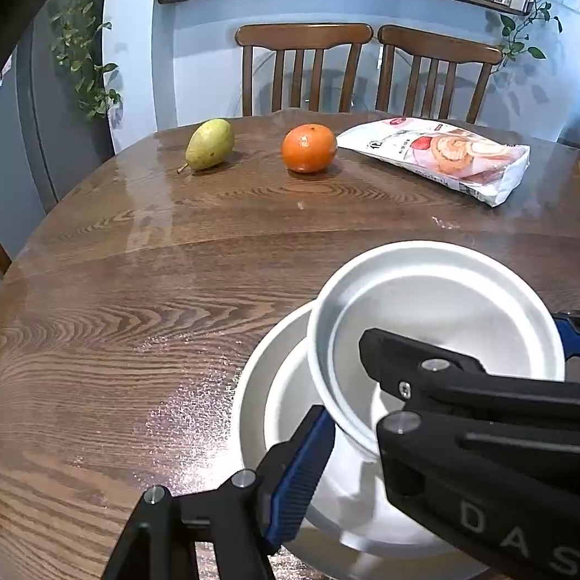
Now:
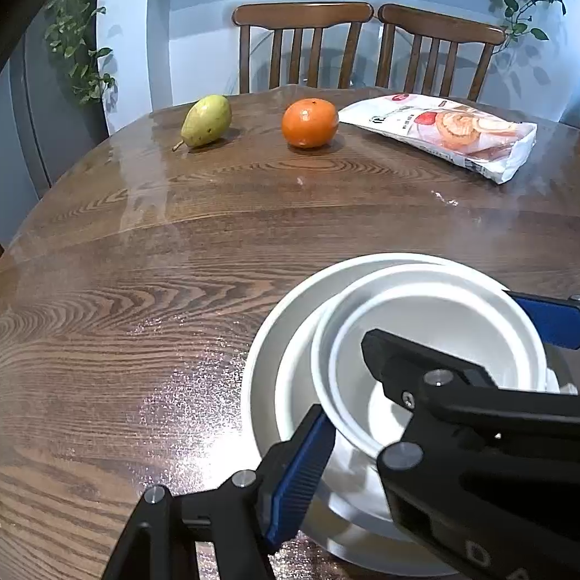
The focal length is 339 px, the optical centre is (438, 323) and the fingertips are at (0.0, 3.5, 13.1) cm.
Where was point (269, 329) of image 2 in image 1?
[265, 347]
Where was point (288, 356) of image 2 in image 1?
[282, 375]
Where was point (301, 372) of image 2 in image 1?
[295, 387]
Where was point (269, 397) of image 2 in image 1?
[259, 417]
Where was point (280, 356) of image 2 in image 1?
[274, 373]
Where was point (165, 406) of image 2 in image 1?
[171, 419]
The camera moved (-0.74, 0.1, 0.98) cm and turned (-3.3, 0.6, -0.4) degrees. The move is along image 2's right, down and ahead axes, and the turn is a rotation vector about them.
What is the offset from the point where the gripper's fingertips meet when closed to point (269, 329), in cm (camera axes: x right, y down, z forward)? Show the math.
Match in image 1: (265, 347)
Lens distortion: too large to triangulate
Depth ≈ 12.5 cm
Right of the camera ≈ -6.8 cm
Down from the camera ≈ 0.2 cm
From the fingertips = (right, down, depth) − fingertips = (-6.8, 0.2, 12.5) − (0.0, 3.5, 13.1) = (-6.8, -3.3, -0.6) cm
If I closed now, would that point be between the fingertips? no
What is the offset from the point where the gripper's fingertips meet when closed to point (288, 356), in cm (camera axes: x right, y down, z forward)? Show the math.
Match in image 1: (282, 375)
Lens distortion: too large to triangulate
Depth ≈ 12.7 cm
Right of the camera ≈ -6.0 cm
Down from the camera ≈ 1.4 cm
From the fingertips = (right, down, depth) − fingertips = (-6.0, 1.4, 12.7) − (0.0, 3.5, 13.1) = (-6.0, -2.1, -0.4) cm
If I closed now, would that point be between the fingertips? no
